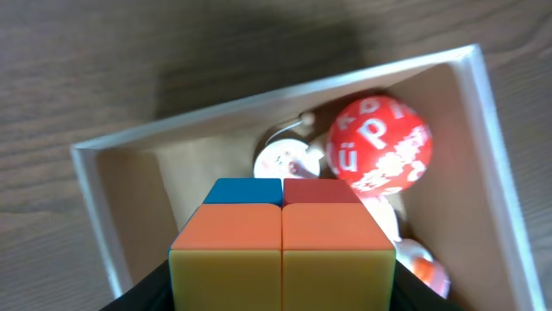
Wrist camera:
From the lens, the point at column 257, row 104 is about 126 mm away.
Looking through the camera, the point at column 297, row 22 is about 225 mm away.
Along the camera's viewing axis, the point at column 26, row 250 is 198 mm out.
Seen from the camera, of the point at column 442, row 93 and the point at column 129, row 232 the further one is the point at column 442, row 93.
